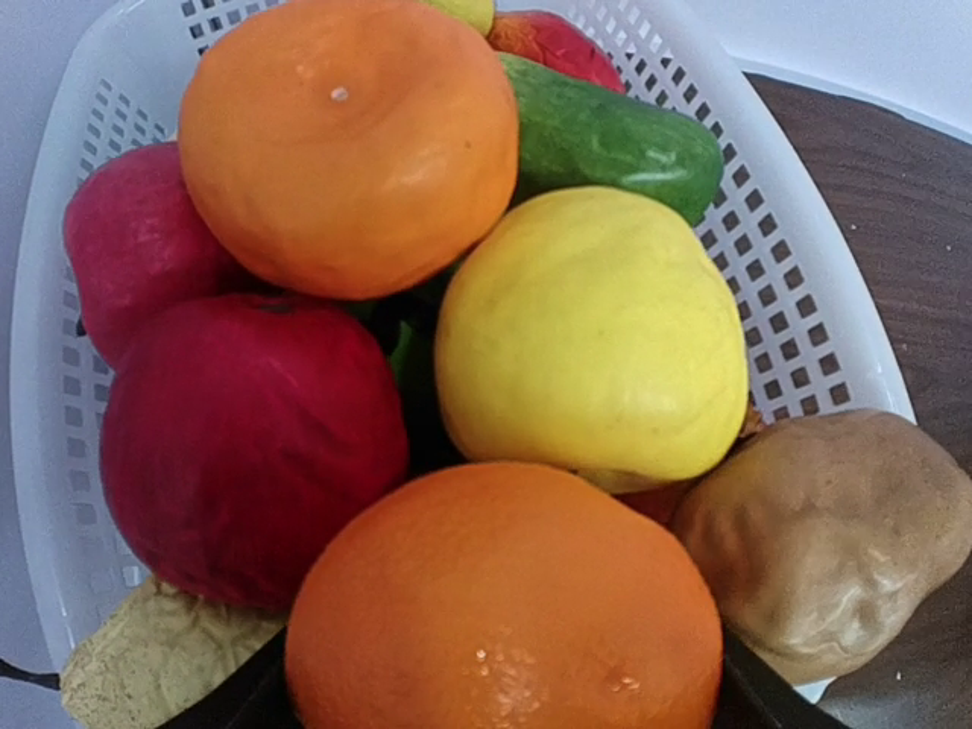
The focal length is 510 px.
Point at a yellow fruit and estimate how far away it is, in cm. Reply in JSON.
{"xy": [593, 348], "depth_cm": 8.8}
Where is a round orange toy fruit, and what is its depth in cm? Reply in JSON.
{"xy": [497, 596], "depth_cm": 5.9}
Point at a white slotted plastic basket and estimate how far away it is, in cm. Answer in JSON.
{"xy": [822, 356], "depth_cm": 14.5}
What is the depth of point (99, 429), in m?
0.14
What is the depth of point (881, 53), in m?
0.28
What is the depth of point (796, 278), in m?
0.15
